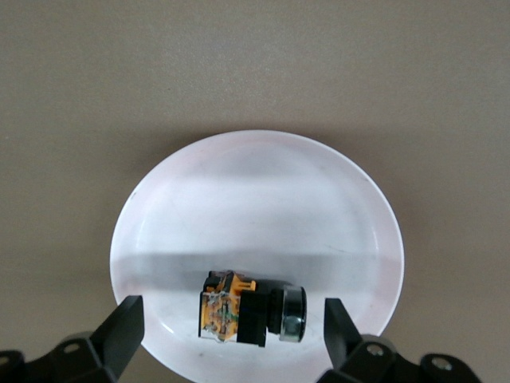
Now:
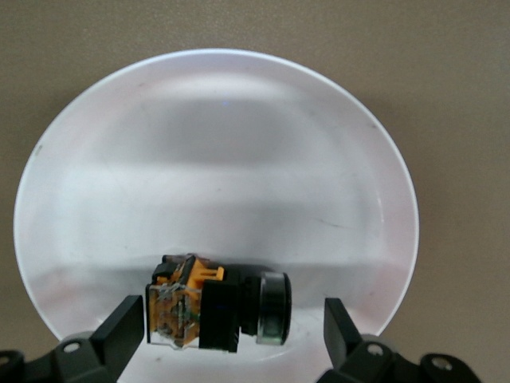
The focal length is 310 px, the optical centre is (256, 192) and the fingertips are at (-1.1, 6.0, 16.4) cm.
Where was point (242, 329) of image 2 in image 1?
[269, 328]
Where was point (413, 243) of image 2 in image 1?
[400, 266]
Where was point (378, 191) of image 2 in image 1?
[373, 225]
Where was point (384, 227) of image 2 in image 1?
[378, 252]
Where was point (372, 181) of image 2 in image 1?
[368, 218]
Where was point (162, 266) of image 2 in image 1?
[210, 278]
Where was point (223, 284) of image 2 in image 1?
[255, 294]
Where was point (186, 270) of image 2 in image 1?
[227, 282]
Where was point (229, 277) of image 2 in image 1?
[260, 288]
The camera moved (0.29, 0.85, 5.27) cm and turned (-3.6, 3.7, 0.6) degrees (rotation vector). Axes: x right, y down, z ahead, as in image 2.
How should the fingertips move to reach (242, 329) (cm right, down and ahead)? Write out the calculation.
Match in image 1: (269, 328)
Lens distortion: small
Without the rotation = (269, 328) rotated by (3.6, -3.7, -0.6) degrees = (250, 305)
Disparity in y = 305 - 329 = -24 px
Pixels from centre = 305 - 192 = 113 px
Depth = (focal length * move down - pixels from centre * move ahead) / disparity = (310 * 0.85 - 113 * 5.27) / (-24) = (263.5 - 595.51) / (-24) = -332.01 / (-24) = 13.8 cm
Right of the camera = (x - centre x) * depth / focal length = (242 - 256) * 13.8 / 310 = -0.6 cm
Down from the camera = (y - centre y) * depth / focal length = (329 - 192) * 13.8 / 310 = 6.1 cm
Offset = (right, down, depth) - fingertips = (-0.6, 6.1, 13.8) - (-1.1, 6.0, 16.4) = (0.5, 0.1, -2.6) cm
Between the fingers? maybe
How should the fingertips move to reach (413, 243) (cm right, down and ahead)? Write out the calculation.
Match in image 1: (400, 266)
Lens distortion: small
Without the rotation = (400, 266) rotated by (3.6, -3.7, -0.6) degrees = (375, 243)
Disparity in x = 375 - 413 = -38 px
Pixels from centre = 375 - 256 = 119 px
Depth = (focal length * move right - pixels from centre * move ahead) / disparity = (310 * 0.29 - 119 * 5.27) / (-38) = (89.9 - 627.13) / (-38) = -537.23 / (-38) = 14.1 cm
Right of the camera = (x - centre x) * depth / focal length = (413 - 256) * 14.1 / 310 = 7.1 cm
Down from the camera = (y - centre y) * depth / focal length = (243 - 192) * 14.1 / 310 = 2.3 cm
Offset = (right, down, depth) - fingertips = (7.1, 2.3, 14.1) - (-1.1, 6.0, 16.4) = (8.2, -3.7, -2.3) cm
Between the fingers? no
